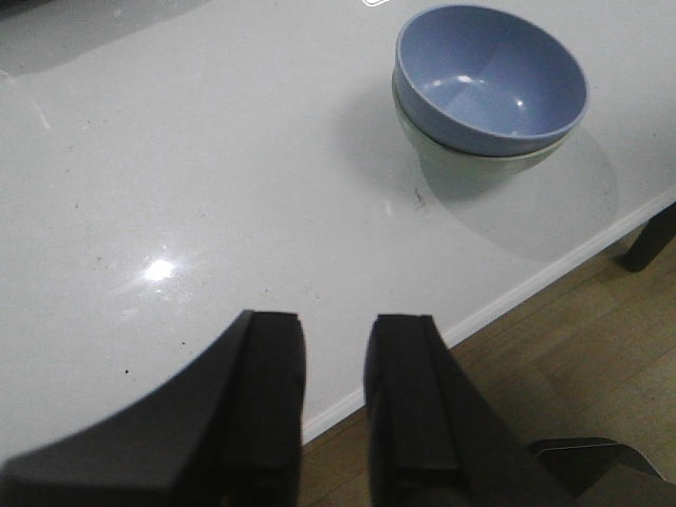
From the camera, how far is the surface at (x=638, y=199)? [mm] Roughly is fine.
377 mm
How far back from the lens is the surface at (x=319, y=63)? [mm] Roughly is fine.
457 mm
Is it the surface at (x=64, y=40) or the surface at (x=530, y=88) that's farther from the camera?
the surface at (x=64, y=40)
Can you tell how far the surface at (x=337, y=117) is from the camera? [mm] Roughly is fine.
426 mm
